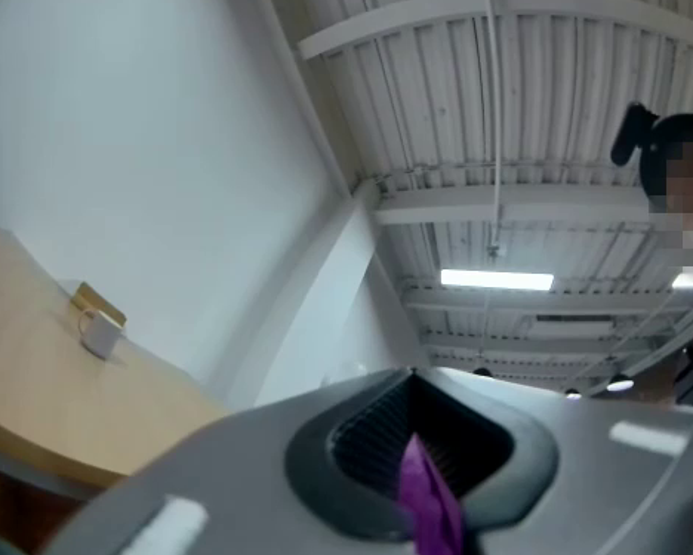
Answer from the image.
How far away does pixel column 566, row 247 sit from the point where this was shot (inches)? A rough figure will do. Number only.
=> 67
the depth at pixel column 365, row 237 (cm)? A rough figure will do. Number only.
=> 201
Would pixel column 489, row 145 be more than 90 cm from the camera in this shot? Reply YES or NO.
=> YES
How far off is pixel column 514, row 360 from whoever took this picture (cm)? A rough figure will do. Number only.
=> 365
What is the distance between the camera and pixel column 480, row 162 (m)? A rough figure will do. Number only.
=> 1.53
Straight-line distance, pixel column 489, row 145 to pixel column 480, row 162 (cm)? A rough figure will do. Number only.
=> 17
